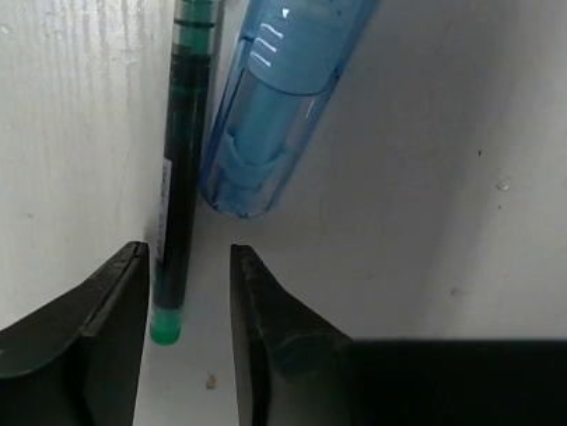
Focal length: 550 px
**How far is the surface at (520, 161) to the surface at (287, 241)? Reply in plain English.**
It's about 63 mm.

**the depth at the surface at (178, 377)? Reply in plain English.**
That's 177 mm.

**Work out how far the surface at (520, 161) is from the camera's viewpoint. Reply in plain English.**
149 mm, roughly.

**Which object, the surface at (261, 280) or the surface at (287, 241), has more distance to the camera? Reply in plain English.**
The surface at (287, 241), it's more distant.

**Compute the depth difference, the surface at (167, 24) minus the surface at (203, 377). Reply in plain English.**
-49 mm.

